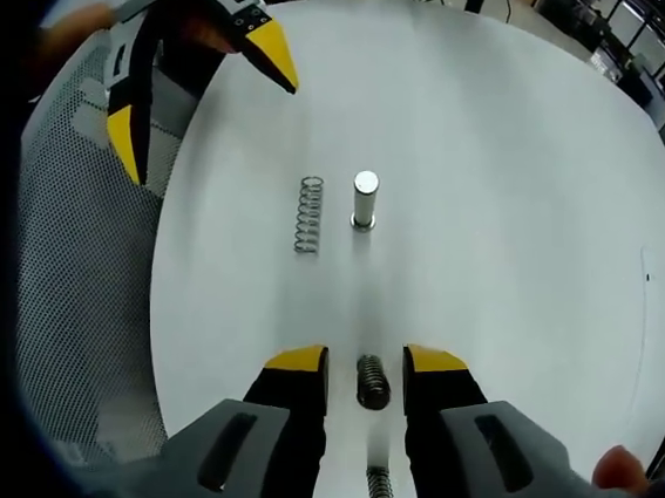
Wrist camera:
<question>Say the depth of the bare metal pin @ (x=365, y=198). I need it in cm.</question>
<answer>11.7 cm.</answer>
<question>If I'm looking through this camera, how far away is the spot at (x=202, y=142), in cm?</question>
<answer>20.1 cm.</answer>
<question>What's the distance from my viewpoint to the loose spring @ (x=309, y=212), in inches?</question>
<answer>6.8 in.</answer>
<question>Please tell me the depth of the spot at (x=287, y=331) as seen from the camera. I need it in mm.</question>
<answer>156 mm.</answer>
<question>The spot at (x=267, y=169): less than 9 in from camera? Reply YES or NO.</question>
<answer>YES.</answer>
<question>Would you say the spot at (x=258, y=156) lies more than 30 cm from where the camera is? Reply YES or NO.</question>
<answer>NO.</answer>
